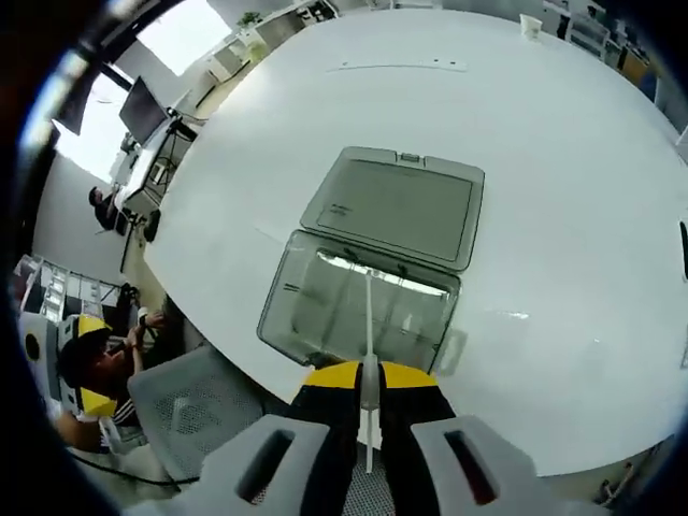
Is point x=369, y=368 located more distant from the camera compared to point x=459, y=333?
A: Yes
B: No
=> B
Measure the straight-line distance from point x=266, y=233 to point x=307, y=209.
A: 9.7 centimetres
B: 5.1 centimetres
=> A
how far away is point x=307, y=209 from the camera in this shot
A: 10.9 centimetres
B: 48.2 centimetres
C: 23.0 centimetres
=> C
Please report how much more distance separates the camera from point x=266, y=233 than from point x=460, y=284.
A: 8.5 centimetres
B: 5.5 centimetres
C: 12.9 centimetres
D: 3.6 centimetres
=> C
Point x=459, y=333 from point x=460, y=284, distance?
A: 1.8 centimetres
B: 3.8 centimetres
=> B
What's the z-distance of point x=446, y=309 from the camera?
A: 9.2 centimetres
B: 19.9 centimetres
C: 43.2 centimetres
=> B
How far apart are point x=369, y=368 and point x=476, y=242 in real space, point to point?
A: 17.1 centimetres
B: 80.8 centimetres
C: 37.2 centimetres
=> A
